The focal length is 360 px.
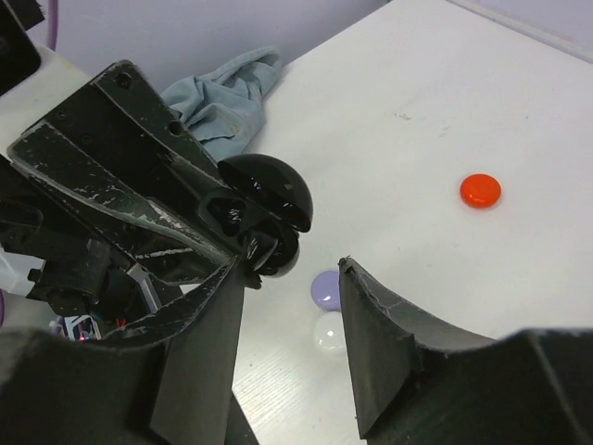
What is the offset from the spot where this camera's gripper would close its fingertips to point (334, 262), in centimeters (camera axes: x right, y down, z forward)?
(5.2, 3.4, 32.5)

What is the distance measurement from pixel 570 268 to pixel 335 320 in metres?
0.275

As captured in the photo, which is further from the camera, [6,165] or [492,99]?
[492,99]

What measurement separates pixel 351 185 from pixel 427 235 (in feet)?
0.428

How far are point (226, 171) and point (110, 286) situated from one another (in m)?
0.372

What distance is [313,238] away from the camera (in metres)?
0.499

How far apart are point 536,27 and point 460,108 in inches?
8.21

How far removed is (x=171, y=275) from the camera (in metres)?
0.198

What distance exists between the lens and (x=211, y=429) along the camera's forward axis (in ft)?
0.287

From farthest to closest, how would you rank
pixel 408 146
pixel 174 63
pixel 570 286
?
pixel 174 63 > pixel 408 146 > pixel 570 286

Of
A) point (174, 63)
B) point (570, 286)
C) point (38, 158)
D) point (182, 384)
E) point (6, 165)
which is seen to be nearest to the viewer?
point (182, 384)

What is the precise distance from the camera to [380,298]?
9.8 centimetres

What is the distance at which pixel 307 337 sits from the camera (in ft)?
1.422

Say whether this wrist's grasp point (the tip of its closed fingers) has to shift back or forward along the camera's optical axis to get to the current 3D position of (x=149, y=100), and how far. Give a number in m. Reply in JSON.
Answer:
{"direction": "forward", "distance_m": 0.028}

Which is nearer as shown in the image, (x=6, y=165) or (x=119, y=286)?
(x=6, y=165)

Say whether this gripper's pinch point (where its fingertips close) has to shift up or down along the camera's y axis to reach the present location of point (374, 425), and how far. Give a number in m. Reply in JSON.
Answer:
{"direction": "down", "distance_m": 0.031}

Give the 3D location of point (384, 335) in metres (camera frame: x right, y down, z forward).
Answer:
(0.018, 0.023, 0.074)

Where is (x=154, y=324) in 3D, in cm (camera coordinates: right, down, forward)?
(-3.2, 2.2, 8.0)

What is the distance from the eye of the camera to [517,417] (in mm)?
37

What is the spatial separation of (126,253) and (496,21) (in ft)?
2.423

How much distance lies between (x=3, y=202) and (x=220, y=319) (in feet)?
0.839

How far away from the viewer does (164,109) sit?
0.179m

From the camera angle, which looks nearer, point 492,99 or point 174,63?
point 492,99

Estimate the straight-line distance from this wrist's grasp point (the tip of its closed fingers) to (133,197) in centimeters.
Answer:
7.9

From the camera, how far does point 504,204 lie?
18.33 inches

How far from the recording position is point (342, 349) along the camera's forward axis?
40.3 centimetres

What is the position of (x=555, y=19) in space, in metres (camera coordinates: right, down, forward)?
(0.408, -0.321, 0.565)
